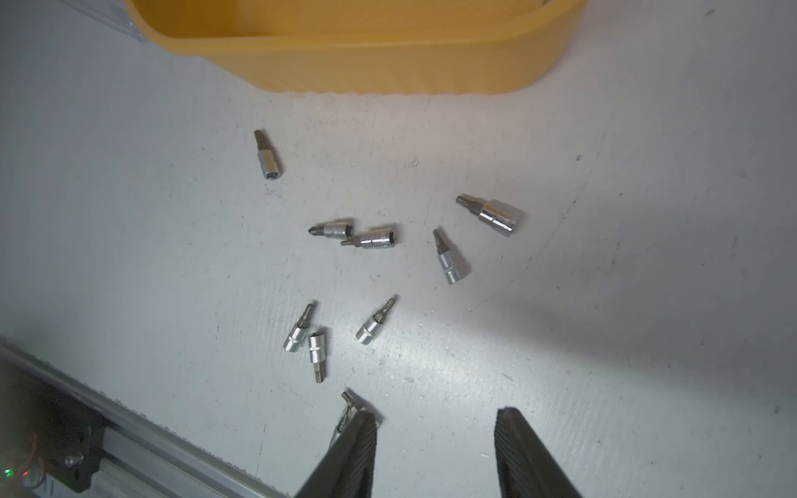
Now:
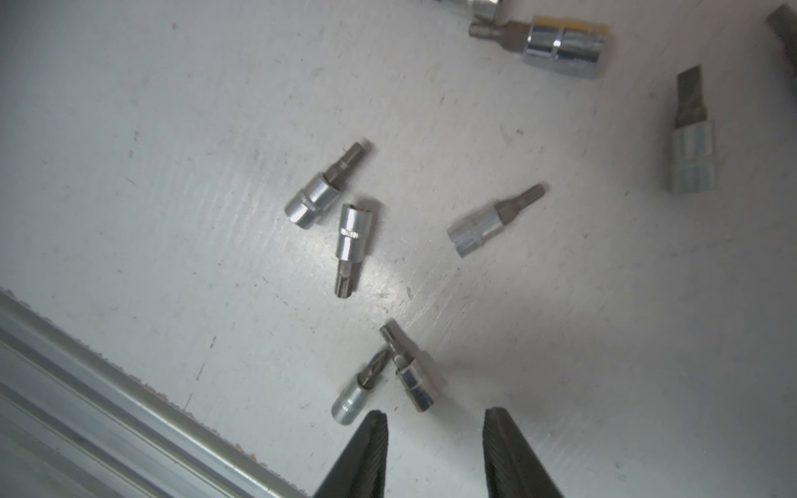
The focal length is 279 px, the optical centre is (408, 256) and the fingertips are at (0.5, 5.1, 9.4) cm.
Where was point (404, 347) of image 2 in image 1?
[355, 402]
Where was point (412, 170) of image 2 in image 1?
[337, 307]
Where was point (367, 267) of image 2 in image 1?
[329, 362]
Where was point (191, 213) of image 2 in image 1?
[245, 359]
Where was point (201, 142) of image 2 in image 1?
[245, 323]
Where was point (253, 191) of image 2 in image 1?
[271, 339]
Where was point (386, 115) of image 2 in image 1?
[320, 286]
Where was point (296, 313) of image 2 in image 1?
[302, 398]
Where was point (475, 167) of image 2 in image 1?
[364, 297]
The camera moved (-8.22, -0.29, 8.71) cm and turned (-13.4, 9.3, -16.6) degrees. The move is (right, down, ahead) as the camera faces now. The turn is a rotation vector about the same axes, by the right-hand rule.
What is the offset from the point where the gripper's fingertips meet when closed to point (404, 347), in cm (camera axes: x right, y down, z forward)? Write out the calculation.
Same point in image 1: (355, 402)
Lens distortion: small
Corrected for the turn = (355, 402) rotated by (13.4, -9.3, 16.6) degrees = (283, 307)
Disparity in x = 283 - 404 = -121 px
Pixels from centre = 283 - 408 = -125 px
Depth = (focal length * move right - pixels from centre * move ahead) / disparity = (279 * (-8.22) - (-125) * 8.71) / (-121) = (-2293.38 - (-1088.75)) / (-121) = -1204.63 / (-121) = 10.0 cm
Right of the camera: about -0.1 cm
Down from the camera: about 3.0 cm
From the fingertips = (right, down, depth) - fingertips = (-0.1, 3.0, 10.0) - (0.5, 5.1, 9.4) = (-0.6, -2.1, 0.6) cm
Would the fingertips close on that exact spot? maybe
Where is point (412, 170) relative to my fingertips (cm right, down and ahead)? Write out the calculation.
Same point in image 1: (337, 307)
Lens distortion: small
Corrected for the turn = (337, 307) rotated by (13.4, -9.3, 16.6) degrees = (284, 213)
Disparity in x = 284 - 412 = -128 px
Pixels from centre = 284 - 408 = -124 px
Depth = (focal length * move right - pixels from centre * move ahead) / disparity = (279 * (-8.22) - (-124) * 8.71) / (-128) = (-2293.38 - (-1080.04)) / (-128) = -1213.34 / (-128) = 9.5 cm
Right of the camera: about 0.1 cm
Down from the camera: about -2.7 cm
From the fingertips = (right, down, depth) - fingertips = (0.1, -2.7, 9.5) - (0.5, 5.1, 9.4) = (-0.4, -7.8, 0.1) cm
Would the fingertips close on that exact spot? no
